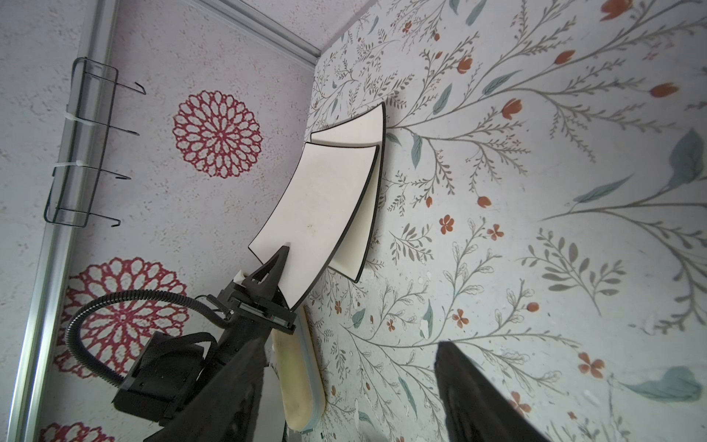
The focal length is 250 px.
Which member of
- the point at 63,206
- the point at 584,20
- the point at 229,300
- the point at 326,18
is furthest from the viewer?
the point at 326,18

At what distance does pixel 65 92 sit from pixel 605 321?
703 millimetres

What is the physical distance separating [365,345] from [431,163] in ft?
0.722

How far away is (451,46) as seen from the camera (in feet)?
0.865

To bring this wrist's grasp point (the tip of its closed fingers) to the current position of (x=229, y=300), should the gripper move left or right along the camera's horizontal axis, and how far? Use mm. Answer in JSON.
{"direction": "left", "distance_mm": 154}

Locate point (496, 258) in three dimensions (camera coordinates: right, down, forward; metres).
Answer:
(0.116, 0.032, 0.198)

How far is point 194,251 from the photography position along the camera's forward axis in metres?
0.515

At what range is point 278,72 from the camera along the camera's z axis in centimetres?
59.2

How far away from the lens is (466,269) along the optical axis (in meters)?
0.217

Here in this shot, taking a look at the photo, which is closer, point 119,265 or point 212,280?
point 119,265

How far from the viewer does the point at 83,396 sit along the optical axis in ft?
1.417

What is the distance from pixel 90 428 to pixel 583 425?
71.1cm

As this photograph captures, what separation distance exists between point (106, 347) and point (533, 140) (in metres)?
0.694

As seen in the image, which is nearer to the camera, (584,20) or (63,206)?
(584,20)

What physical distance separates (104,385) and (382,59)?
712mm

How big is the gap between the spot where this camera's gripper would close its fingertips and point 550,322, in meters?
0.153

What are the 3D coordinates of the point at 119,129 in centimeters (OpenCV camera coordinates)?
(-38.2, -13.3, 40.6)

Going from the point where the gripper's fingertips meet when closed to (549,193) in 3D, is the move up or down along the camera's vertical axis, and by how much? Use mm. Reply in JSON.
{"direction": "up", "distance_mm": 65}

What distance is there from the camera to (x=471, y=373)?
0.074m

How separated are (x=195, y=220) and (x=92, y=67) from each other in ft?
0.906

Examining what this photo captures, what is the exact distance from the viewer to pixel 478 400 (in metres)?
0.065

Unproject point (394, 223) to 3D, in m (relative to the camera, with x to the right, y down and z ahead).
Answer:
(0.052, 0.009, 0.295)

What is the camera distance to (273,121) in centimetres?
59.3

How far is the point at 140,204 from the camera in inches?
18.08

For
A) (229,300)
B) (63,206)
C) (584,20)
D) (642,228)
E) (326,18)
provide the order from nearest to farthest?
(642,228) → (584,20) → (229,300) → (63,206) → (326,18)

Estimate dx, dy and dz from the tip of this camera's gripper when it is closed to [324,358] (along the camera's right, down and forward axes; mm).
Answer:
(-40, 153, 282)

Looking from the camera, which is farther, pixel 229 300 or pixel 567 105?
pixel 229 300
